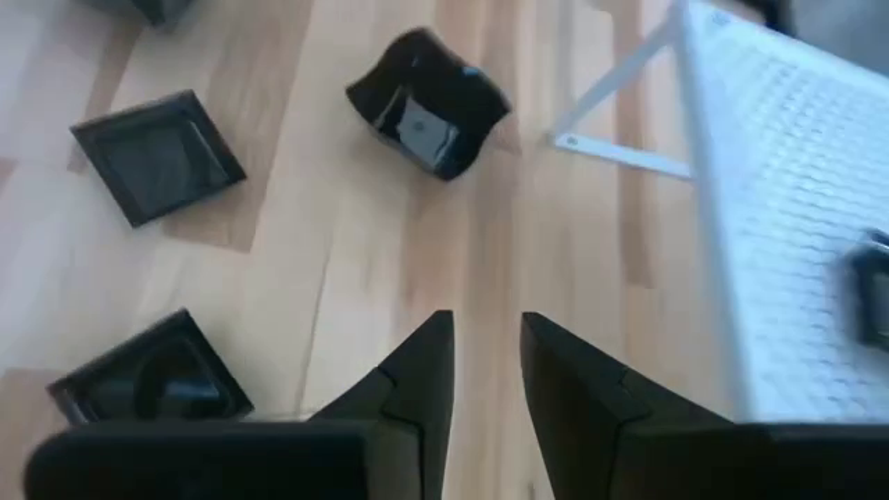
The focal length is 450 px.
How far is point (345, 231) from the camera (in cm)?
28.1
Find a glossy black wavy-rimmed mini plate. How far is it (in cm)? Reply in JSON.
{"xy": [427, 99], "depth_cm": 30.0}
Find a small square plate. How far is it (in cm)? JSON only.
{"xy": [159, 153], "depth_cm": 24.9}
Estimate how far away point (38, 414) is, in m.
0.205
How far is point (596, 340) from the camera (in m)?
0.324
